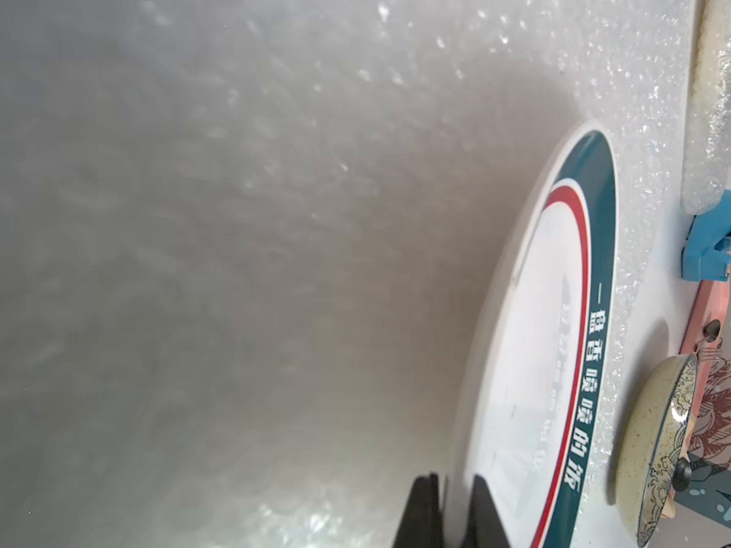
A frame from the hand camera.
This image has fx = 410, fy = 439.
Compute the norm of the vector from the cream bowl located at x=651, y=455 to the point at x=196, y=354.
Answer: Straight line: 364 millimeters.
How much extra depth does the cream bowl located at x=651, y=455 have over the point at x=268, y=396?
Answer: 199 millimeters.
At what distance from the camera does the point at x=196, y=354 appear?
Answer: Depth: 90 millimeters.
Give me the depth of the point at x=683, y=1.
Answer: Around 236 millimeters.
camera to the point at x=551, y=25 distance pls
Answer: About 138 millimeters from the camera.
